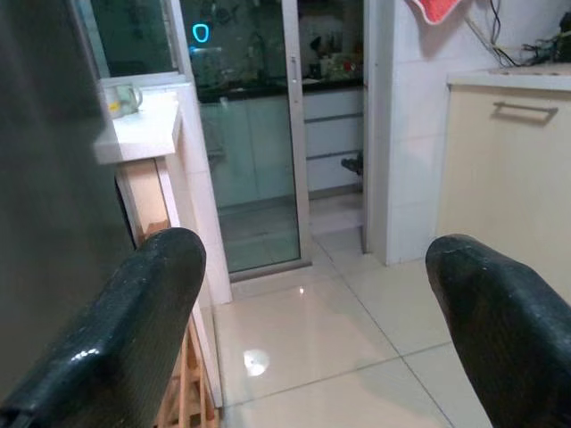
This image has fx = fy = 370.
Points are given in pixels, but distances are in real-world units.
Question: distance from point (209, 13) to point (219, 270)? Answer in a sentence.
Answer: Point (209, 13) and point (219, 270) are 85.1 centimetres apart.

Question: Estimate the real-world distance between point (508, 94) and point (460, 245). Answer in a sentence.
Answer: The distance separating point (508, 94) and point (460, 245) is roughly 119.4 centimetres.

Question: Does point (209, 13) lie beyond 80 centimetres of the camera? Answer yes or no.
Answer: Yes.

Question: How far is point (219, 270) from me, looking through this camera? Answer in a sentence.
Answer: In this image, the depth of point (219, 270) is roughly 129.5 centimetres.

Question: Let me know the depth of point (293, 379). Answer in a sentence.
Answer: From the lens, point (293, 379) is about 103.1 centimetres away.

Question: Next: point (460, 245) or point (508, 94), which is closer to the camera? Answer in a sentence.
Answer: Of point (508, 94) and point (460, 245), the one nearer the lens is point (460, 245).

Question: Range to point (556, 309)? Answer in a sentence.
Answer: The estimated depth of point (556, 309) from the camera is 6.4 centimetres.

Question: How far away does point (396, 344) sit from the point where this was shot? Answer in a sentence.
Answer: The camera is separated from point (396, 344) by 110.8 centimetres.

